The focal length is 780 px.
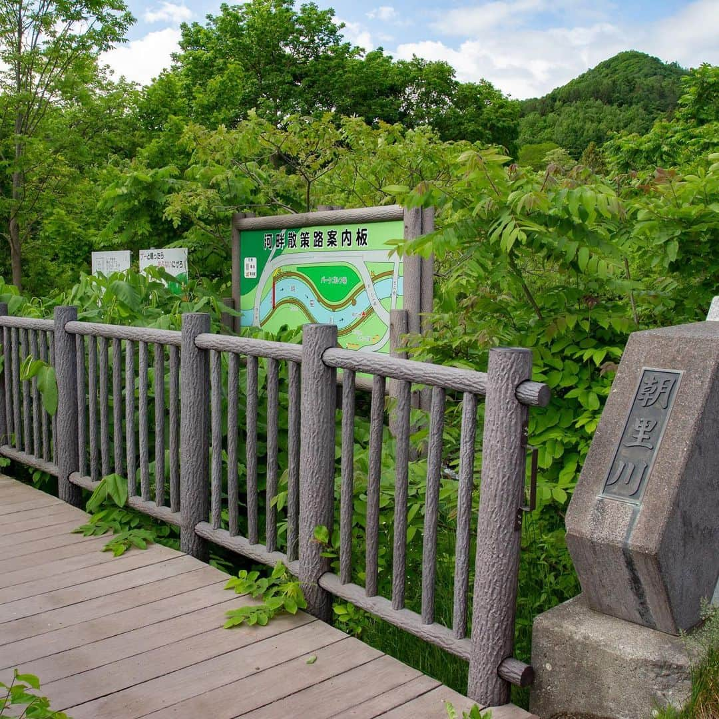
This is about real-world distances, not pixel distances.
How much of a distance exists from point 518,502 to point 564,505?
1.31 metres

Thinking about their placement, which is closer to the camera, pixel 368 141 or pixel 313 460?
pixel 313 460

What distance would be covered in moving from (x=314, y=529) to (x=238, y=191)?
14.2ft

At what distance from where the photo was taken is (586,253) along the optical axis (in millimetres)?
2895

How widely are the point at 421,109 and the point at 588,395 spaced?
1240 inches

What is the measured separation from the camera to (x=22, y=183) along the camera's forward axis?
10516mm

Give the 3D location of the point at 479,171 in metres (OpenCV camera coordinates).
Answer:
(0.48, -0.75, 3.09)

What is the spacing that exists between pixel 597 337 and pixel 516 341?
0.34m

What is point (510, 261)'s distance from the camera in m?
3.15

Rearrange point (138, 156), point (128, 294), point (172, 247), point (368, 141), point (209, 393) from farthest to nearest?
point (138, 156) → point (368, 141) → point (172, 247) → point (128, 294) → point (209, 393)

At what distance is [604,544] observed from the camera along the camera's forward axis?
7.04 feet

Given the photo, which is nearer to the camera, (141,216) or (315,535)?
(315,535)

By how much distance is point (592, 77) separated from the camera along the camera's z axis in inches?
2292

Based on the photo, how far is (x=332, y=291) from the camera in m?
4.91

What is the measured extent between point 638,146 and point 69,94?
12.3 m

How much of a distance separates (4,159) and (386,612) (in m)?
9.44

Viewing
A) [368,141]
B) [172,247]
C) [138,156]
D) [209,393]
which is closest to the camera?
[209,393]

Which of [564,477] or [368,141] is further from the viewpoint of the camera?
[368,141]

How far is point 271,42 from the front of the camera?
102 feet

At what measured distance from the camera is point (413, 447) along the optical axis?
4.09 metres

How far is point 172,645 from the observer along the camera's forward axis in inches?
105

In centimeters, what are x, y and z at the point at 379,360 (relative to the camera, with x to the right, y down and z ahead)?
(6, 0, 257)

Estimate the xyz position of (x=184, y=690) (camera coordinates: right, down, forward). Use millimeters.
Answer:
(-538, 1015, 2387)
